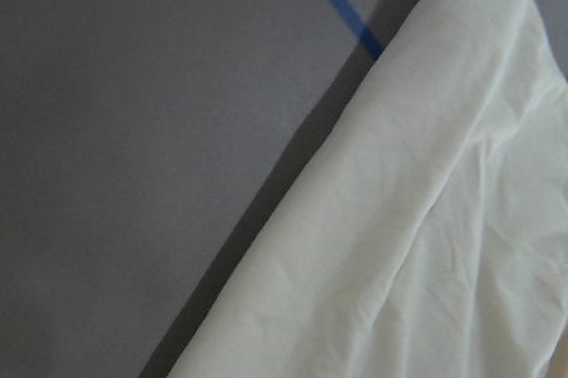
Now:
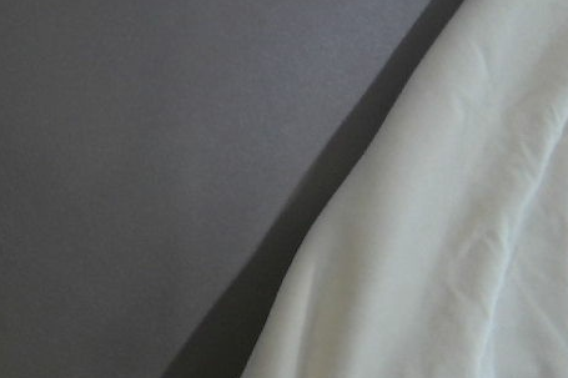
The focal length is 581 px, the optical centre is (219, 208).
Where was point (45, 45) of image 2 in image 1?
out of view
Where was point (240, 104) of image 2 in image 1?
[29, 371]
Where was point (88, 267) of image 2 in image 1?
out of view
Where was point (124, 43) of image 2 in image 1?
out of view
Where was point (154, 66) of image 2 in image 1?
out of view
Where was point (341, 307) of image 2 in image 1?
out of view
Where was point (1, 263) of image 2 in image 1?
out of view
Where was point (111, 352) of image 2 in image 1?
out of view
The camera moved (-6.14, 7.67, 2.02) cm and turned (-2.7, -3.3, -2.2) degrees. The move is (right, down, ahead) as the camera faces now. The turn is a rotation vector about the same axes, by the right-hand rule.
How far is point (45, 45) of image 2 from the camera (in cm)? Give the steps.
Same point in image 1: out of view, so can't triangulate
Depth by eye ≈ 15.3 cm
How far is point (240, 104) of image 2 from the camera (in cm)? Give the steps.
Same point in image 1: (29, 371)
Lens distortion: small
With the camera's turn undone = (29, 371) rotated by (2.7, 3.3, 2.2) degrees = (62, 333)
Shift in y = 333 - 104 = 229 px
Pixels from centre = 333 - 208 = 125 px
Depth = (focal length * move down - pixels from centre * move ahead) / shift = (581 * 7.67 - 125 * 2.02) / 229 = (4456.27 - 252.5) / 229 = 4203.77 / 229 = 18.4 cm
